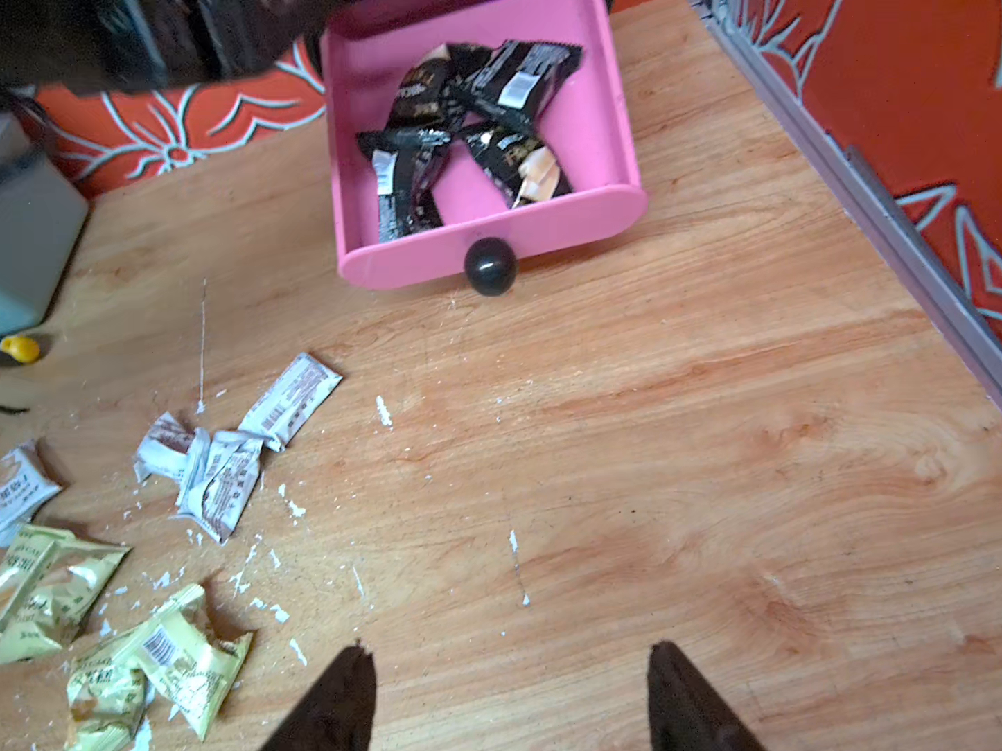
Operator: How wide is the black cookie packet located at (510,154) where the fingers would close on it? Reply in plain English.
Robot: Roughly 35 millimetres.
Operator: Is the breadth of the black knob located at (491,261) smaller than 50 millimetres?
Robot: yes
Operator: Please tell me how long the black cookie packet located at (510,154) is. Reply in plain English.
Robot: 56 millimetres end to end.
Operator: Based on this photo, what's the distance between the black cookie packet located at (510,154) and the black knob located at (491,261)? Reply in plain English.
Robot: My estimate is 60 millimetres.
